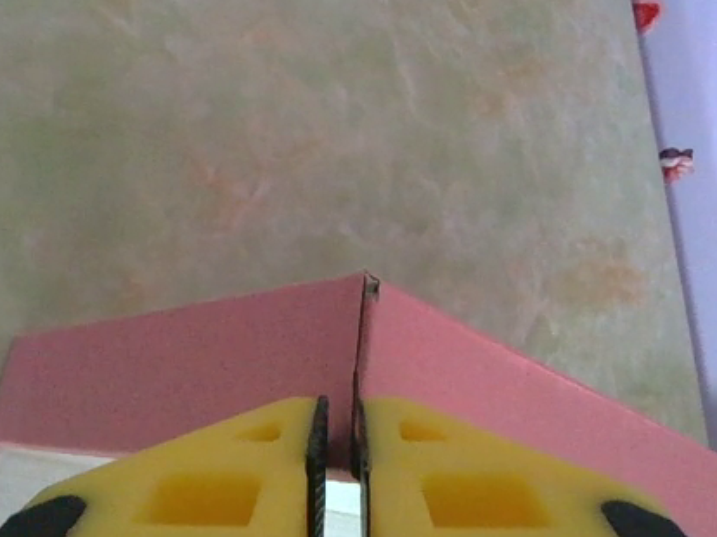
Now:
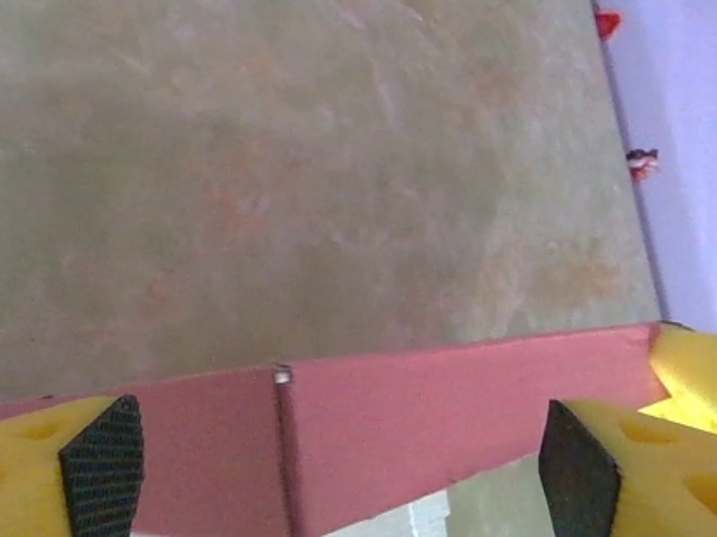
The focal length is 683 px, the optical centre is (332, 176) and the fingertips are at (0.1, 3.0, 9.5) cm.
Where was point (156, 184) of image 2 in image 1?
[140, 161]
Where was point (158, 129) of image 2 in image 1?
[145, 99]
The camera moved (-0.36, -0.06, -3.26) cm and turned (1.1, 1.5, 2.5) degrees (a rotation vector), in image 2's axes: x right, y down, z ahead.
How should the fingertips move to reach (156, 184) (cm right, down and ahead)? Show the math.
Same point in image 1: (140, 161)
Lens distortion: small
Without the rotation = (140, 161) rotated by (-1.1, -1.5, -2.5) degrees = (120, 183)
Disparity in x = 120 - 156 = -36 px
Pixels from centre = 120 - 332 = -212 px
Depth = (focal length * move right - pixels from centre * move ahead) / disparity = (683 * (-0.36) - (-212) * (-3.26)) / (-36) = (-245.88 - 691.12) / (-36) = -937 / (-36) = 26.0 cm
Right of the camera = (x - centre x) * depth / focal length = (156 - 332) * 26.0 / 683 = -6.7 cm
Down from the camera = (y - centre y) * depth / focal length = (184 - 176) * 26.0 / 683 = 0.3 cm
Offset = (right, down, depth) - fingertips = (-6.7, 0.3, 26.0) - (0.1, 3.0, 9.5) = (-6.8, -2.7, 16.5) cm
Is that point where the fingertips would close? no
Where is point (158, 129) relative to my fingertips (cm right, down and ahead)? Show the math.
Same point in image 1: (145, 99)
Lens distortion: small
Without the rotation = (145, 99) rotated by (-1.1, -1.5, -2.5) degrees = (123, 120)
Disparity in x = 123 - 158 = -35 px
Pixels from centre = 123 - 332 = -209 px
Depth = (focal length * move right - pixels from centre * move ahead) / disparity = (683 * (-0.36) - (-209) * (-3.26)) / (-35) = (-245.88 - 681.34) / (-35) = -927.22 / (-35) = 26.5 cm
Right of the camera = (x - centre x) * depth / focal length = (158 - 332) * 26.5 / 683 = -6.8 cm
Down from the camera = (y - centre y) * depth / focal length = (129 - 176) * 26.5 / 683 = -1.8 cm
Offset = (right, down, depth) - fingertips = (-6.8, -1.8, 26.5) - (0.1, 3.0, 9.5) = (-6.9, -4.8, 17.0) cm
Is that point where the fingertips would close? no
